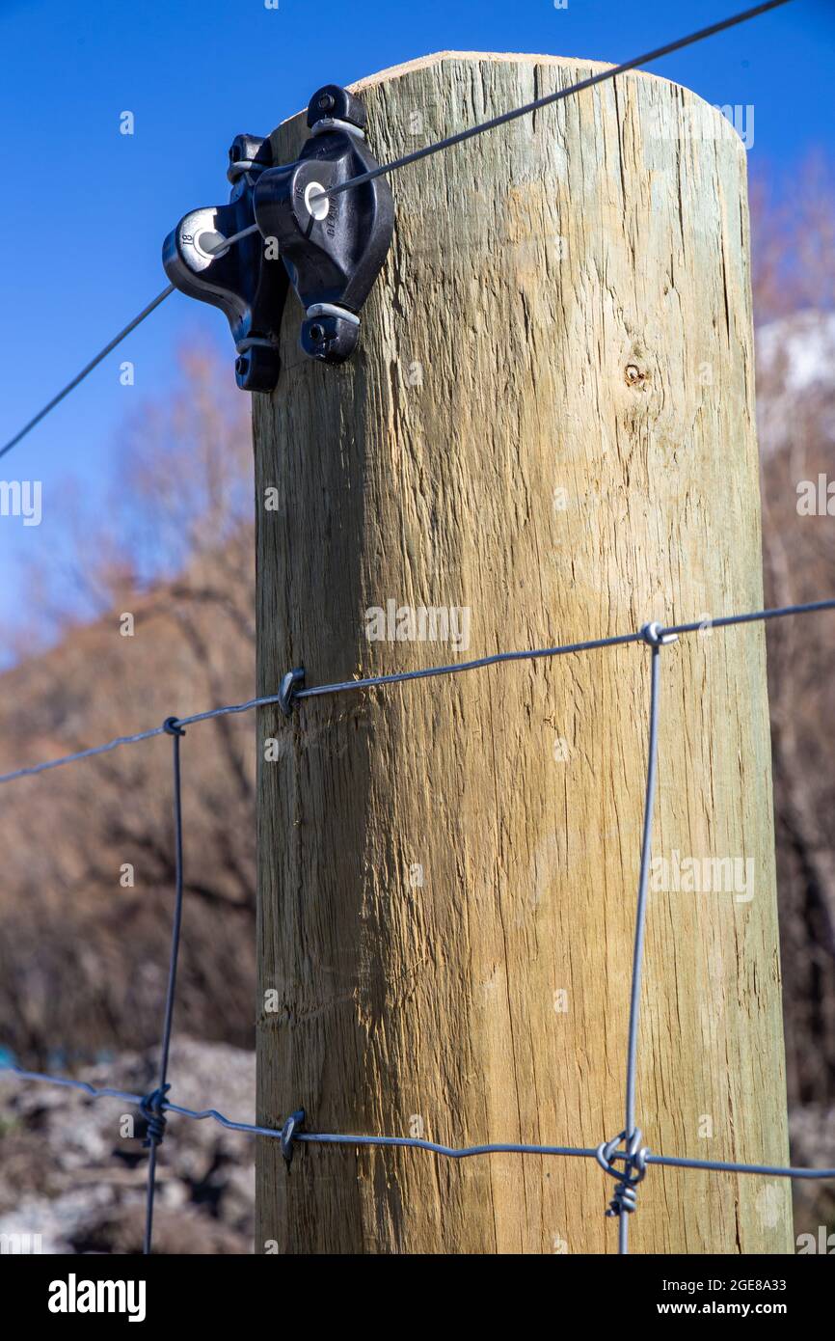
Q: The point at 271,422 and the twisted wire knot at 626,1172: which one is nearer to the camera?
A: The twisted wire knot at 626,1172
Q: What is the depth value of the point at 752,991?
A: Approx. 73.6 cm
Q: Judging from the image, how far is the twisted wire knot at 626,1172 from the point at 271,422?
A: Approx. 34.8 cm
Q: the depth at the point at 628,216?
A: Approx. 74.8 cm
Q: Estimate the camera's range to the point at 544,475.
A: Approx. 73.3 cm
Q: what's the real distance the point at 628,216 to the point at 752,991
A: Approx. 31.1 cm
